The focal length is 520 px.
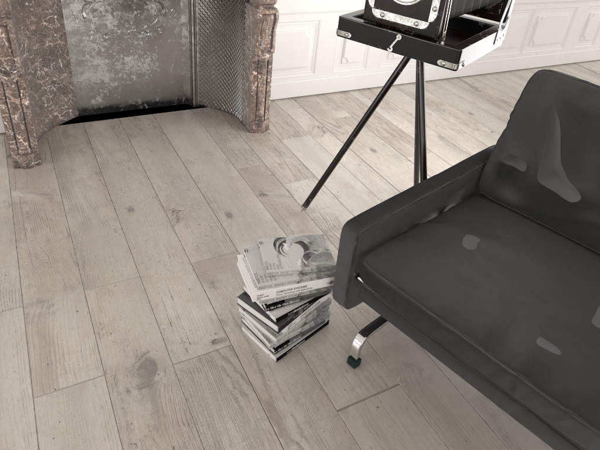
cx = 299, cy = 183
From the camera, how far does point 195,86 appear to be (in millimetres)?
3499

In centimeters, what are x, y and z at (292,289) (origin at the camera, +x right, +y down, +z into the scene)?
(-3, 36, 174)

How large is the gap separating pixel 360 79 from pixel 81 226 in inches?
96.8

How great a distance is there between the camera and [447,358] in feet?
4.72

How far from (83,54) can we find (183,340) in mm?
2038

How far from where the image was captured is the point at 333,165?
8.02 feet

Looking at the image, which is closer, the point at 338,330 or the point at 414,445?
the point at 414,445

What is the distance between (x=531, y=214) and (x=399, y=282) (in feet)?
2.22

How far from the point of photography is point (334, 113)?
145 inches

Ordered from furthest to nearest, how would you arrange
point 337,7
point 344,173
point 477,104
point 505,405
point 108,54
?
point 477,104, point 337,7, point 108,54, point 344,173, point 505,405

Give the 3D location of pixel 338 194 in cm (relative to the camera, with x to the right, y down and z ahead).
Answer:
(21, 6, 280)

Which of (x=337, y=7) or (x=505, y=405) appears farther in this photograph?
(x=337, y=7)

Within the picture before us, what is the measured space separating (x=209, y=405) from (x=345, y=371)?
48 centimetres

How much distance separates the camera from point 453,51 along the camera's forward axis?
1797mm

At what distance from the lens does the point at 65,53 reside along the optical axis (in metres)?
3.07

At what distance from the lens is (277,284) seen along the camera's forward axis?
1.71 meters

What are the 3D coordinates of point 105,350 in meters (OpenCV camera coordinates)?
(-0.68, 0.59, 1.82)

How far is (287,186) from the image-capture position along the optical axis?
2825 millimetres

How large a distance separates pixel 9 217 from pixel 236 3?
5.67ft

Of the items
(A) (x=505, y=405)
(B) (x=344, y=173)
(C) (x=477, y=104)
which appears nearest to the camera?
(A) (x=505, y=405)

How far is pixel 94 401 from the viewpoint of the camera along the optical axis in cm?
165

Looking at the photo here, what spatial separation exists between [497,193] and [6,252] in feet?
6.63

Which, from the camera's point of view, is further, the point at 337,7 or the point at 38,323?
the point at 337,7
